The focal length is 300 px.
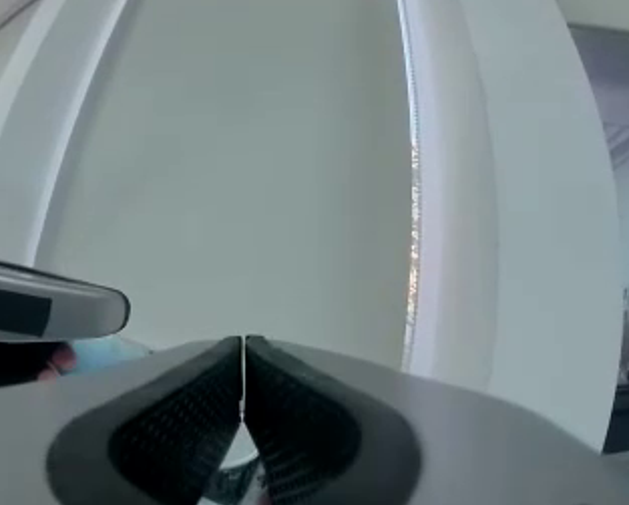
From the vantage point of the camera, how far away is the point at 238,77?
1.645ft

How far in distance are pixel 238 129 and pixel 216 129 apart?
0.05 metres

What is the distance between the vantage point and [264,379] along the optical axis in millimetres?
100

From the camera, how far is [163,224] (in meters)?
0.49

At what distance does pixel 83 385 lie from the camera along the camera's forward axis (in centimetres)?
6.5

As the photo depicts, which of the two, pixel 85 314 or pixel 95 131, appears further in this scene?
pixel 95 131

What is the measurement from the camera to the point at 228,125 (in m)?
0.49

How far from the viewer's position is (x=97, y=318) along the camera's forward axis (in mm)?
136

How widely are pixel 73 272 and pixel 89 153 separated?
28.4 cm

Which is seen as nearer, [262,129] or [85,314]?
[85,314]

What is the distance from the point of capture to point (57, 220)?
55.3cm

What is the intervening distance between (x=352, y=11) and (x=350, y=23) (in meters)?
0.04

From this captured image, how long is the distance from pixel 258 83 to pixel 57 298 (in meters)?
0.50

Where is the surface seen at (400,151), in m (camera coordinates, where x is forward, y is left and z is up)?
(0.424, -0.128, 0.140)

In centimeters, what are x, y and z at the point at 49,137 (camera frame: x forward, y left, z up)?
(53.9, 65.4, 26.0)

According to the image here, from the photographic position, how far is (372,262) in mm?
413

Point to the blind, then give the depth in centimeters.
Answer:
[230, 131], 48.7 centimeters
